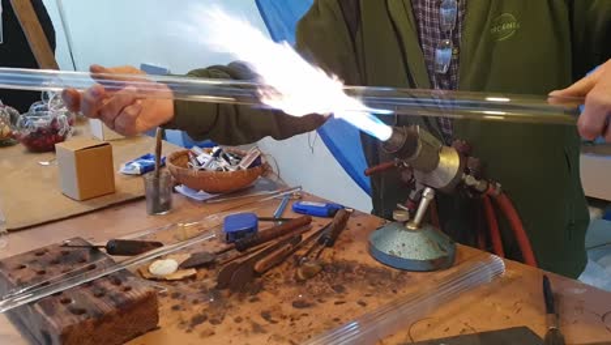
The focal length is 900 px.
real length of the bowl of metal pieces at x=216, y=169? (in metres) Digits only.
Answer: 0.18
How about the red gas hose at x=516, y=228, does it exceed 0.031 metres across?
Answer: No
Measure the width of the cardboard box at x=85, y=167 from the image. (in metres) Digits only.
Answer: 0.11
